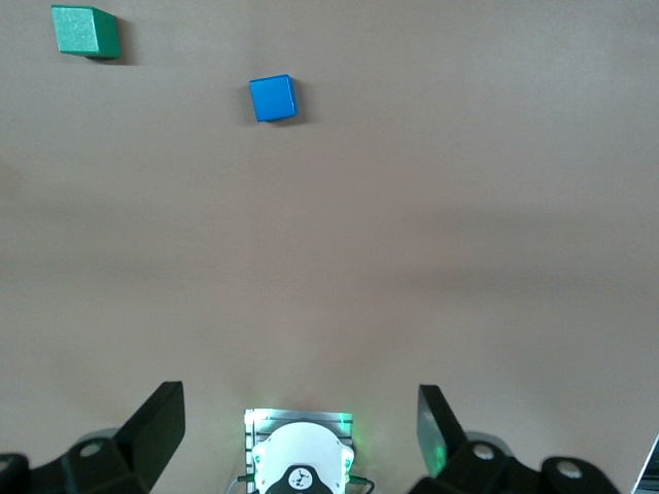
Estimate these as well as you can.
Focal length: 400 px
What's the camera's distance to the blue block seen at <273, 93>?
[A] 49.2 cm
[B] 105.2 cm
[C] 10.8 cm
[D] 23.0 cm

A

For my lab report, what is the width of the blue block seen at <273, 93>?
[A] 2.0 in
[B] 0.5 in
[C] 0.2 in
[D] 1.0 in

A

